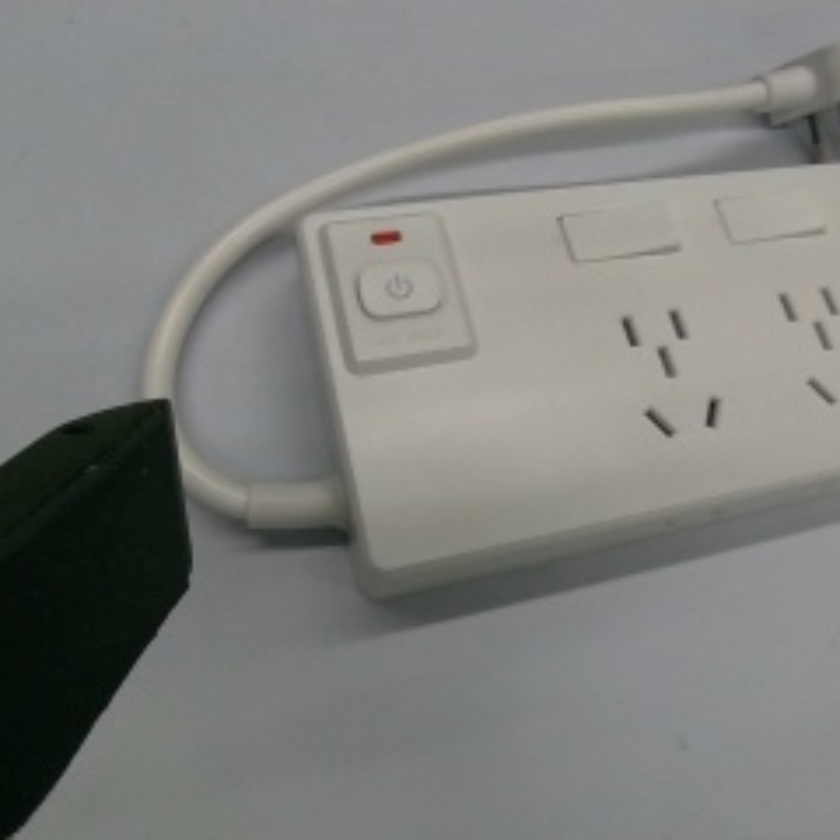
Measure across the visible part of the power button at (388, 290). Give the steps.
True size ~ 1.9 cm
Edge pixels: (358, 294), (442, 284)
Apparent size = sqrt((442 - 358)**2 + (294 - 284)**2) = 85 px
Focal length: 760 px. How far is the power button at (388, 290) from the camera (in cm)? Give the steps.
Distance from the camera = focal length * true size / apparent size = 760 * 1.9 / 85 = 17.0 cm
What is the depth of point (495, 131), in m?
0.20
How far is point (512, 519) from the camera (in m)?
0.16
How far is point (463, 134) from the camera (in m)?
0.20
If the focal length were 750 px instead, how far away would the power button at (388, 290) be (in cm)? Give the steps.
Distance from the camera = focal length * true size / apparent size = 750 * 1.9 / 85 = 16.8 cm
